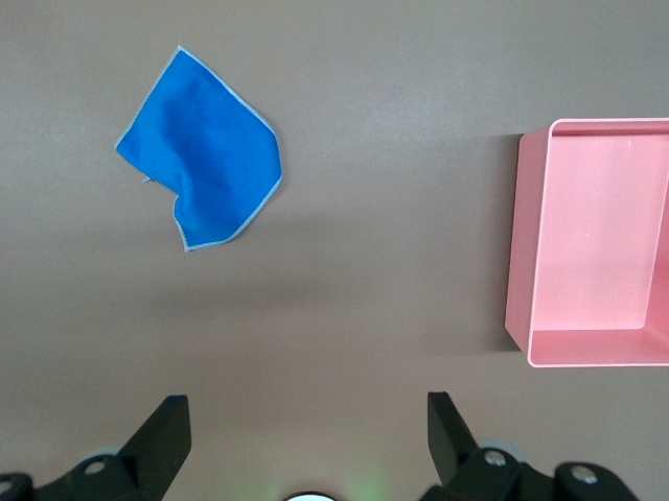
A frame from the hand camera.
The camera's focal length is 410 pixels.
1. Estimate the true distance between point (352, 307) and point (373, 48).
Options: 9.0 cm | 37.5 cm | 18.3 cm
37.5 cm
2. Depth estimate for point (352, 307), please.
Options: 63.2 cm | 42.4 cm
63.2 cm
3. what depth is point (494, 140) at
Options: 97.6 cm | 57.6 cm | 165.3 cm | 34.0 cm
57.6 cm
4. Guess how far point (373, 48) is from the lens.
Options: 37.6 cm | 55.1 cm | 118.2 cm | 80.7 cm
55.1 cm
